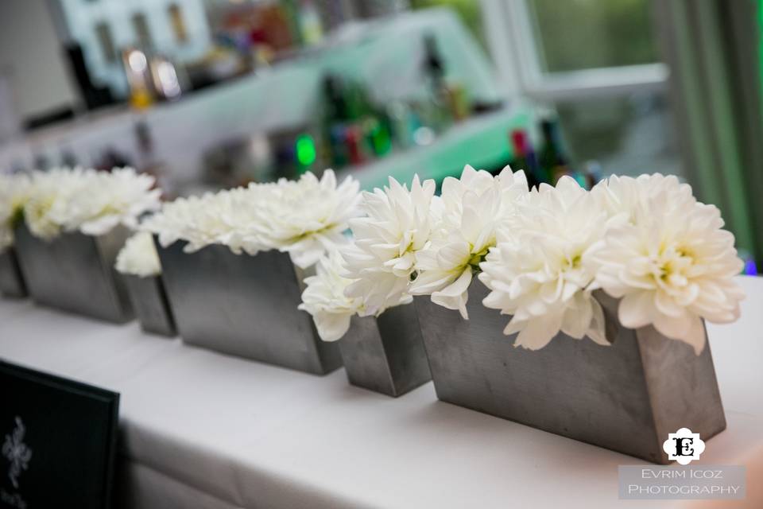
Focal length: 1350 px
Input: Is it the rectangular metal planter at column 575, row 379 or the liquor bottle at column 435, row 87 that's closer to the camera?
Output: the rectangular metal planter
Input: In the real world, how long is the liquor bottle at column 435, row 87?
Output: approximately 266 millimetres
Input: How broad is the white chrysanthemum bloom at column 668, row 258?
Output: approximately 129 millimetres
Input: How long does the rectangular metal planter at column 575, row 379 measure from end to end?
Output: approximately 234 millimetres
